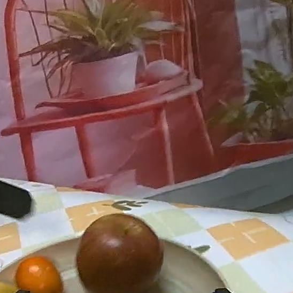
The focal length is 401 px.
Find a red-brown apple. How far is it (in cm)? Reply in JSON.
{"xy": [120, 260], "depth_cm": 26.1}
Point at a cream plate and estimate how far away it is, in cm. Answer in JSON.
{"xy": [198, 276], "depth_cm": 27.7}
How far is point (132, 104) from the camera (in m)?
0.87
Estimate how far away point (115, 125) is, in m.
0.88
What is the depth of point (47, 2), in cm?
71.8
